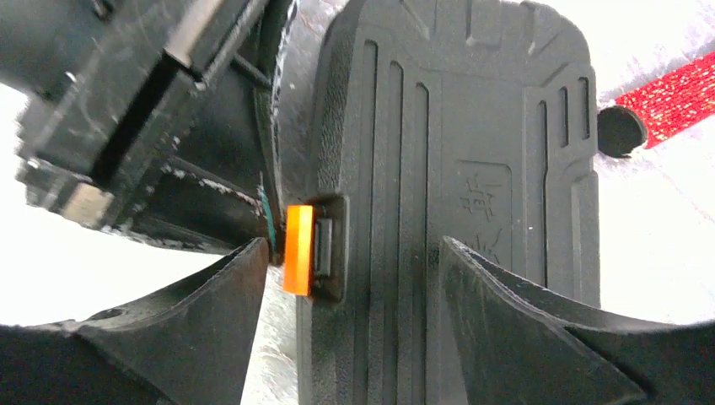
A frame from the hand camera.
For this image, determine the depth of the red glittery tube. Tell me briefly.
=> About 9.2 inches.
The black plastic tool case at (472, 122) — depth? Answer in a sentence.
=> The depth is 6.4 inches.
